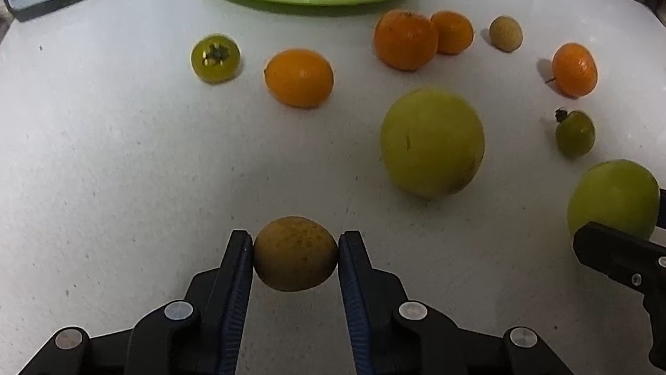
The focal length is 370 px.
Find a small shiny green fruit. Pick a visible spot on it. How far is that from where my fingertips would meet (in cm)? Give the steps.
Where the fingertips would meet: pixel (293, 243), depth: about 13.1 cm
Small shiny green fruit: pixel (216, 57), depth: about 20.6 cm
Forward = object depth - fingertip depth = 20.6 - 13.1 = 7.5 cm
Right of the fingertips: about -4.4 cm
Down from the fingertips: about -8.7 cm
Total distance = sqrt(forward^2 + right^2 + down^2) = sqrt(7.5^2 + (-4.4)^2 + (-8.7)^2) = 12.3 cm
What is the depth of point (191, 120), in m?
0.204
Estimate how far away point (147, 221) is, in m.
0.163
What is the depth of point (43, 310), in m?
0.130
